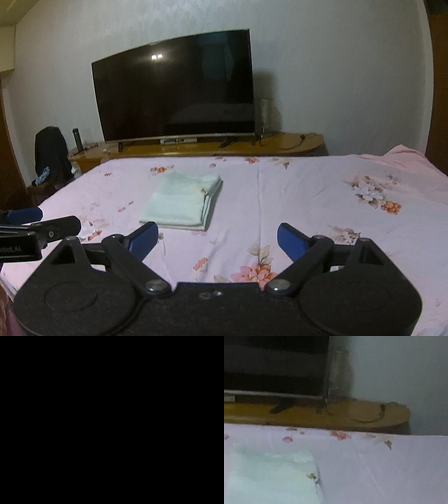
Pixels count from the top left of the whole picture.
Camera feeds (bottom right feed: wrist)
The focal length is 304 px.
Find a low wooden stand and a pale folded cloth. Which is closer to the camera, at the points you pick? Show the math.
Low wooden stand: at (360, 413), depth ≈ 141.1 cm
Pale folded cloth: at (275, 490), depth ≈ 60.0 cm
Depths: 60.0 < 141.1
Closer: pale folded cloth
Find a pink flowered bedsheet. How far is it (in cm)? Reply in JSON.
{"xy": [421, 486], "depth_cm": 70.8}
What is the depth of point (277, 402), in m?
1.375
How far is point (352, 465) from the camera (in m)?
0.761
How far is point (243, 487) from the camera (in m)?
0.592
